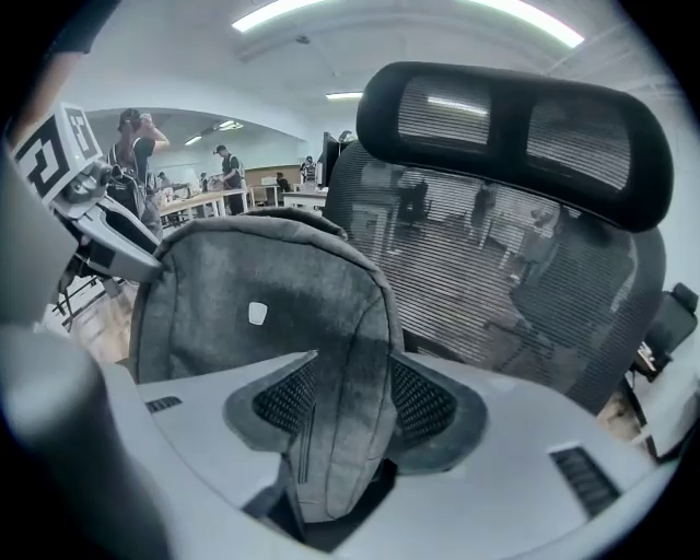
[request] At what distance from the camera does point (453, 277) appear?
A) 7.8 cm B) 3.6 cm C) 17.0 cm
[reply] C
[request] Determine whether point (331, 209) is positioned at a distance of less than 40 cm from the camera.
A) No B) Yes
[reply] B
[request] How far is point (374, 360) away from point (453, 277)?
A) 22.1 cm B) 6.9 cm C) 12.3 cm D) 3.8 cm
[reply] C
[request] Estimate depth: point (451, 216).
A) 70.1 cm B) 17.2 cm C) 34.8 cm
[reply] B
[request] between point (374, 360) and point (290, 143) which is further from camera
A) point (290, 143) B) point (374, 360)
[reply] A
